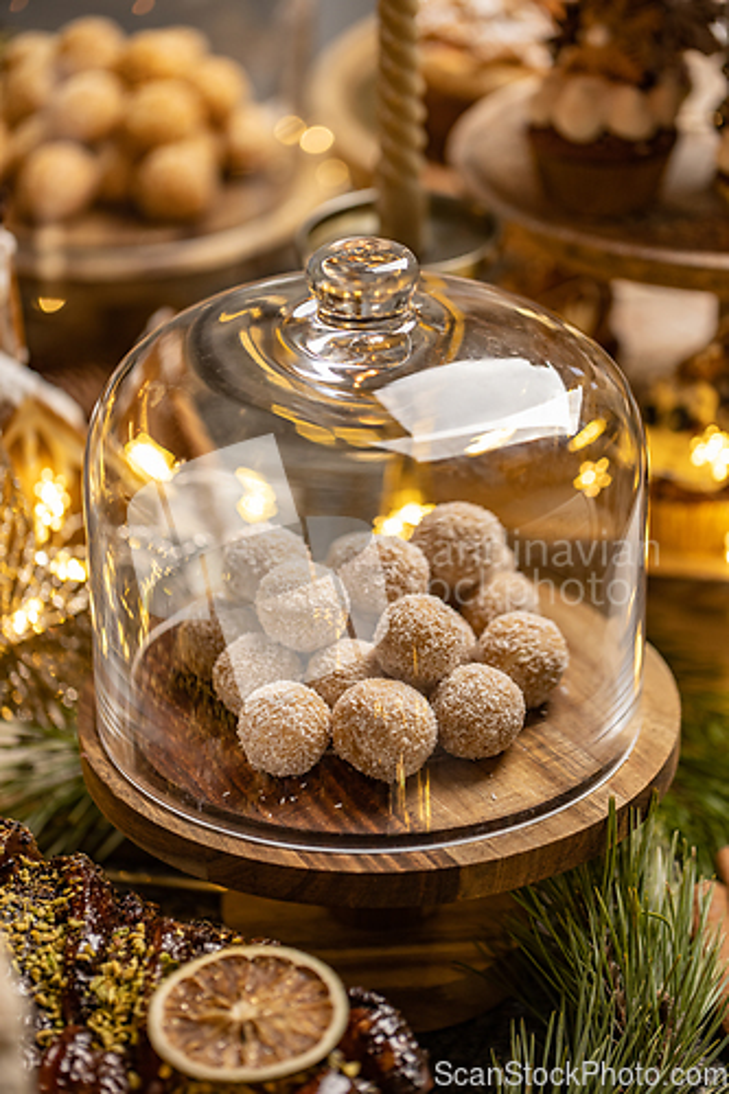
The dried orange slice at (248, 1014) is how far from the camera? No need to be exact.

The z-distance from the camera to the dried orange slice at (248, 1014) is 47 centimeters.

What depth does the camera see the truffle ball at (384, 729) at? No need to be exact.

In camera coordinates, the truffle ball at (384, 729) has a depth of 55 centimeters.

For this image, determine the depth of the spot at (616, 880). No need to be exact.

The distance between the lens and the spot at (616, 880) is 58 centimeters.

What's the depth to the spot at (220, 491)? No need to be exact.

The distance between the lens and the spot at (220, 491) is 60 centimeters.

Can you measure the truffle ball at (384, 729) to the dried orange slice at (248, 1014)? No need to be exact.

The 3D distance between the truffle ball at (384, 729) and the dried orange slice at (248, 1014) comes to 11 centimeters.

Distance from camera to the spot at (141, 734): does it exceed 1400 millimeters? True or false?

false

